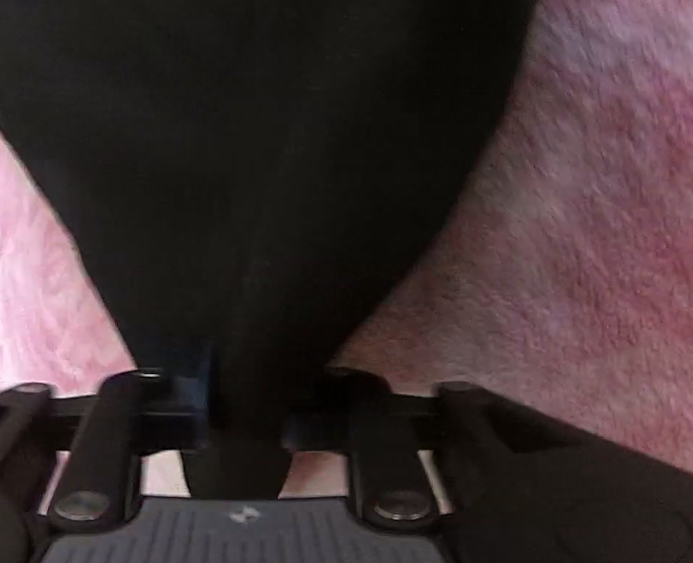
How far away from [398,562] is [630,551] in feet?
0.099

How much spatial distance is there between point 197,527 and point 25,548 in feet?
0.068

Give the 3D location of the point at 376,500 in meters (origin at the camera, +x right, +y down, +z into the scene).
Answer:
(0.005, 0.028, 0.067)

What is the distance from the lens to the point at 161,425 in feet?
0.305

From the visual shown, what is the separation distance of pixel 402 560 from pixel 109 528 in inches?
1.34

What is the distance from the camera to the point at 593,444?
3.04 inches

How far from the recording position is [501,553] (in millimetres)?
56

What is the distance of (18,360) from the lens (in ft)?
0.748

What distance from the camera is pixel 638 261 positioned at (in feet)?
0.337

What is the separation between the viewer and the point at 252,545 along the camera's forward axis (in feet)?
0.190

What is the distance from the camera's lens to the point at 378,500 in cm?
6.7

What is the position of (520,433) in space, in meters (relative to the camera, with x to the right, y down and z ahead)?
(0.030, 0.026, 0.087)

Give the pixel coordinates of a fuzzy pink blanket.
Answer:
(656,188)

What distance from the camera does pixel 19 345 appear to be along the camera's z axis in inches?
8.91
